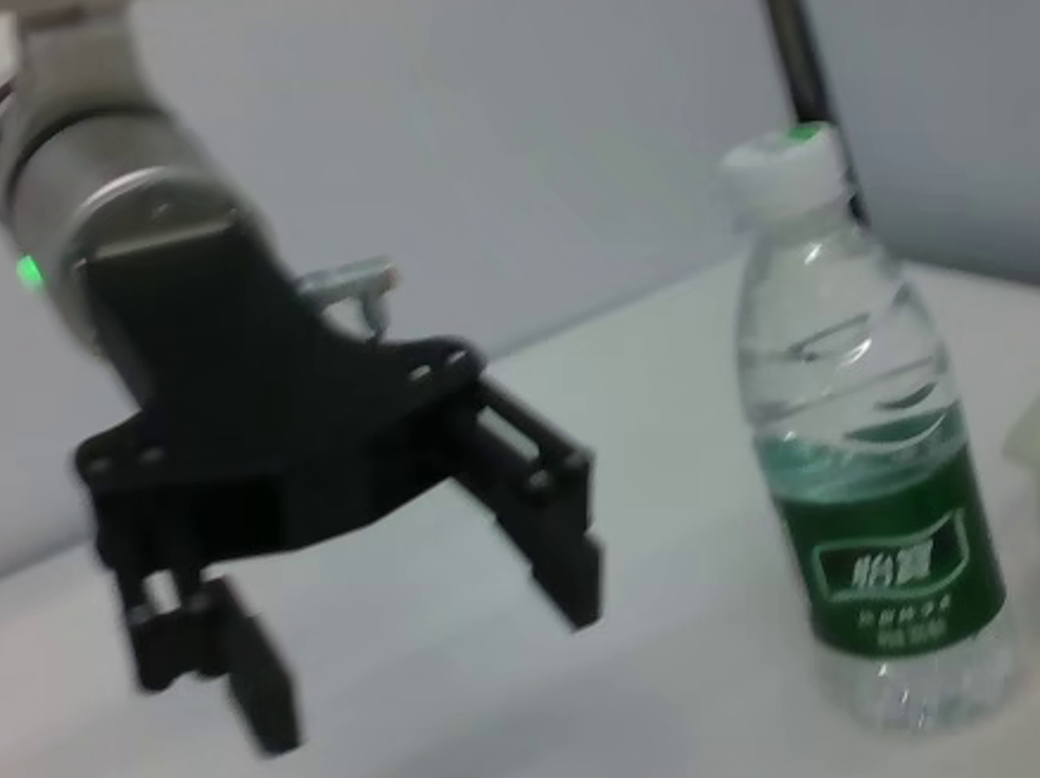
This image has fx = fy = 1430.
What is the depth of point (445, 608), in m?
0.596
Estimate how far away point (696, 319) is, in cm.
84.1
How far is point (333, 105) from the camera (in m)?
0.817
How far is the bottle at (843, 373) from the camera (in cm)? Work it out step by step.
Physical size ≈ 17.9 cm
Endpoints: (781, 136), (938, 730)
Size in the image = √((938 − 781)² + (730 − 136)²) = 614 px
Distance from the camera = focal length × physical size ÷ size in the image = 1430 × 17.9 ÷ 614 = 41.7 cm
